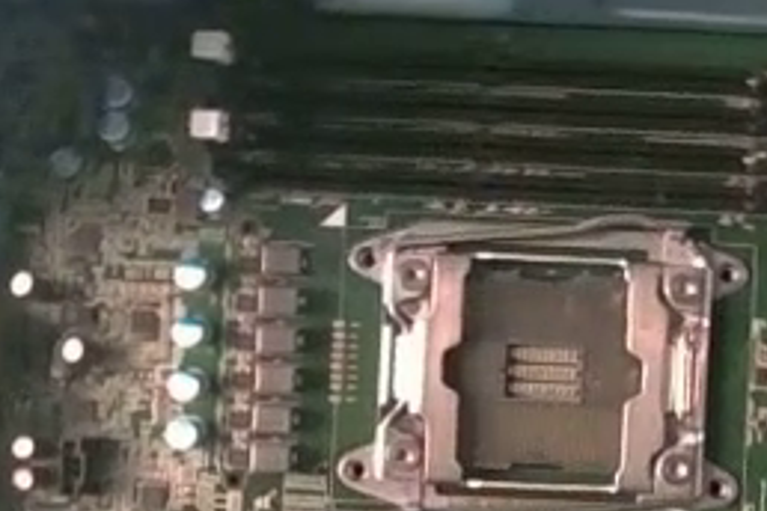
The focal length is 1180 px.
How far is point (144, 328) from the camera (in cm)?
31.2
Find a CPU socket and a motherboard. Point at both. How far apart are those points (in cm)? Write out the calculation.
CPU socket: pixel (545, 349), depth ≈ 30.6 cm
Motherboard: pixel (480, 387), depth ≈ 30.6 cm
Gap in the image plane ≈ 2.0 cm
Depth gap = 30.6 - 30.6 = 0.0 cm
Distance = √(gap in the image plane² + depth gap²) = √(2.0² + 0.0²) = 2.0 cm
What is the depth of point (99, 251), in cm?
31.3
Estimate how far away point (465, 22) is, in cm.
31.0
